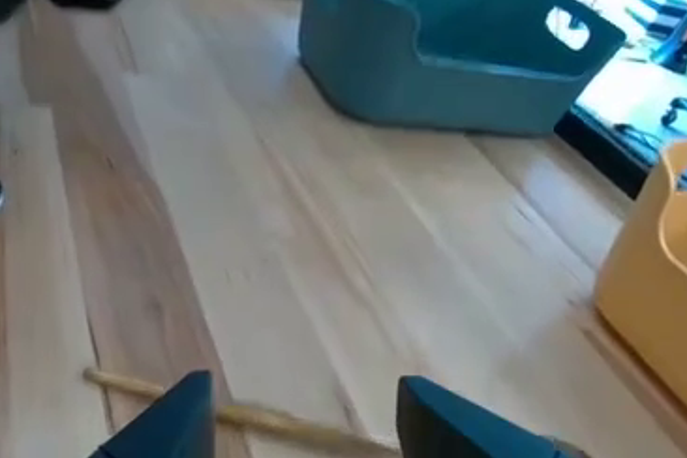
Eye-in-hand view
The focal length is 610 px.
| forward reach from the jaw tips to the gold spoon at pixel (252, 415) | 0.08 metres. |
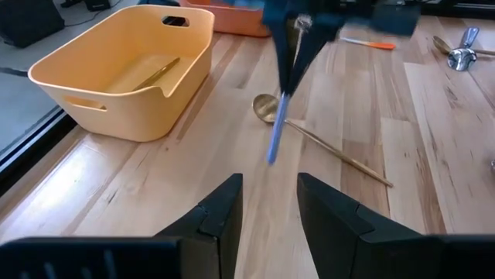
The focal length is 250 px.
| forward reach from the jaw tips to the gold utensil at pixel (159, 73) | 0.29 metres. |
